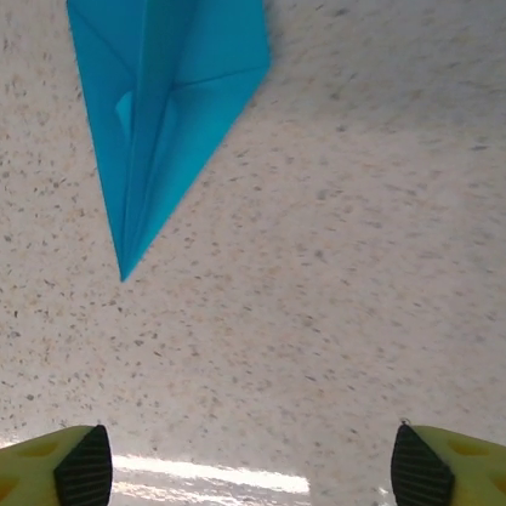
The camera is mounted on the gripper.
### how far should the hand go to the side and up or down to be in front of the paper plane located at <164, 92>
(in centimeters) Positive means right and down.
[-4.4, -4.7]

### How much reach is still needed along the approach axis to get level with the paper plane located at <164, 92>, in centimeters?
19.4

